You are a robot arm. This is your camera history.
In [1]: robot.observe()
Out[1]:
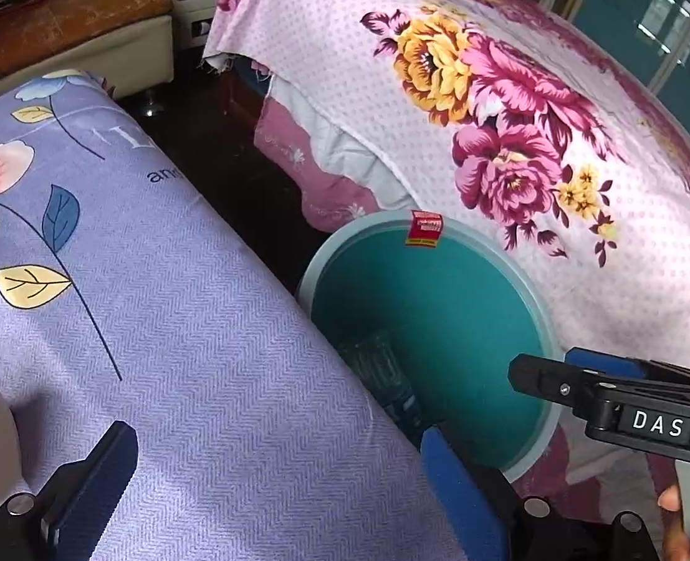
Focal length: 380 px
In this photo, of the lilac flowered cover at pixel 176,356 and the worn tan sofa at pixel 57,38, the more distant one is the worn tan sofa.
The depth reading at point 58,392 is 13.4 cm.
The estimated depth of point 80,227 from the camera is 18.3 cm.
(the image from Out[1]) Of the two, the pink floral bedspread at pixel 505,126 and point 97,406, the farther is the pink floral bedspread at pixel 505,126.
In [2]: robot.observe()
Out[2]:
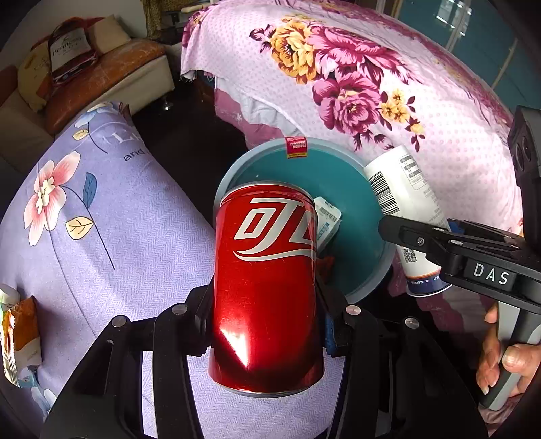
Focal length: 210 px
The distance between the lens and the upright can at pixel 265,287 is 8.0 cm.
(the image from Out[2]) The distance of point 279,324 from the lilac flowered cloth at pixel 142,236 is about 15.1 cm.
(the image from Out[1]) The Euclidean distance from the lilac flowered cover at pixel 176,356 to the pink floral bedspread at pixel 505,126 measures 36.4 cm.
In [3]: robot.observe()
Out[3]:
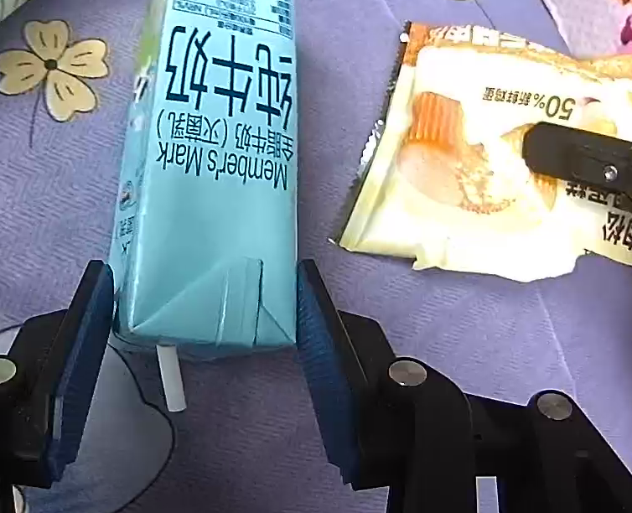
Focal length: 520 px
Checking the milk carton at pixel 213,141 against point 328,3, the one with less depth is the milk carton at pixel 213,141.
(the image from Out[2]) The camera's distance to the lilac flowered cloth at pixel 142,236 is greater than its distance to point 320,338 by 8.8 cm.
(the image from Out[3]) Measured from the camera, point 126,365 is 13.8 cm away.
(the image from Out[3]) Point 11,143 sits 13.4 cm from the camera.
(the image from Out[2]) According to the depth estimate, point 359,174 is 27.8 cm from the camera.
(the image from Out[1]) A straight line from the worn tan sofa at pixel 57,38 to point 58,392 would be 86.4 cm long.
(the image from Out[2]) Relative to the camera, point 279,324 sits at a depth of 7.4 cm.
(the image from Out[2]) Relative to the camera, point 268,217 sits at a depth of 9.1 cm.
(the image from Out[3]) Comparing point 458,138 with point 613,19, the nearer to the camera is point 458,138.
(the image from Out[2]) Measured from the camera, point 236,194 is 9.9 cm away.
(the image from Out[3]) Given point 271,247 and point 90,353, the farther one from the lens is point 271,247.
